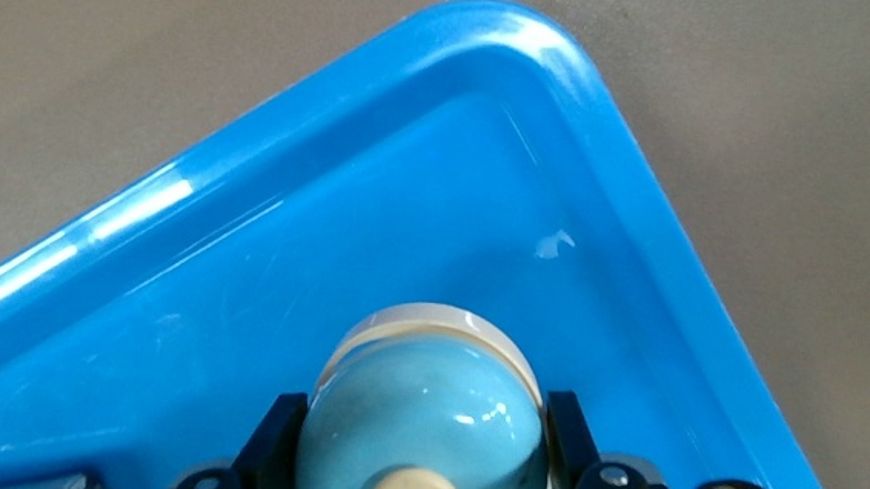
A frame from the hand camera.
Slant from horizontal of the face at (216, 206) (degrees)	73
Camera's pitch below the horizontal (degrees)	79
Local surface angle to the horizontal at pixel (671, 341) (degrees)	72
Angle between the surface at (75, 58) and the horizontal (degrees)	0
